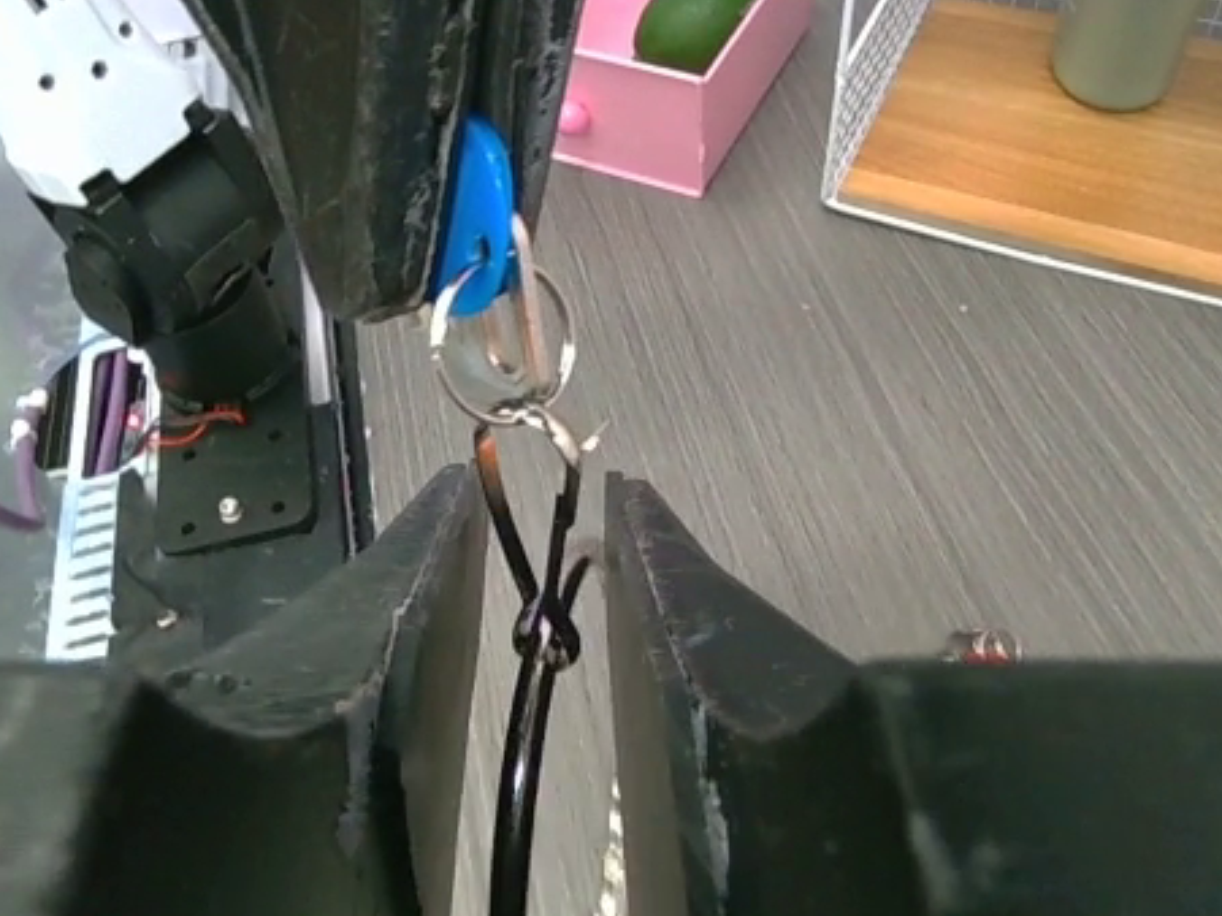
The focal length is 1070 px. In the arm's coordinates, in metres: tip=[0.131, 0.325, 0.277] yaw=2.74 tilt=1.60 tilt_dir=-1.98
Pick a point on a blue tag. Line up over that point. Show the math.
Blue tag: pixel (480, 223)
Going straight down, the gripper lands at: (539, 498)
Offset right in the picture ≈ 0.001 m
Offset up in the picture ≈ -0.004 m
Picture right, in the arm's axes = (cos(yaw), sin(yaw)) = (cos(2.74), sin(2.74)) = (-0.920, 0.391)
Picture up, in the arm's axes = (-sin(yaw), cos(yaw)) = (-0.391, -0.920)
Move = offset right · picture right + offset up · picture up = 0.001 · (-0.920, 0.391) + (-0.004) · (-0.391, -0.920) = (0.001, 0.004) m
Goal = tip + move = (0.131, 0.325) + (0.001, 0.004) = (0.132, 0.329) m
Distance to move = √(0.001² + 0.004²) = 0.004 m
Lined up before the move (within 0.02 m)? 0.004 < 0.02, so yes
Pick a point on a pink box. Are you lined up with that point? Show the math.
Pink box: pixel (648, 126)
Going straight down, the gripper lands at: (539, 498)
Offset right in the picture ≈ 0.025 m
Offset up in the picture ≈ 0.369 m
Picture right, in the arm's axes = (cos(yaw), sin(yaw)) = (cos(2.74), sin(2.74)) = (-0.920, 0.391)
Picture up, in the arm's axes = (-sin(yaw), cos(yaw)) = (-0.391, -0.920)
Move = offset right · picture right + offset up · picture up = 0.025 · (-0.920, 0.391) + 0.369 · (-0.391, -0.920) = (-0.167, -0.330) m
Goal = tip + move = (0.131, 0.325) + (-0.167, -0.330) = (-0.036, -0.005) m
Distance to move = √((-0.167)² + (-0.330)²) = 0.370 m
Lined up (within 0.02 m)? 0.370 ≥ 0.02, so no
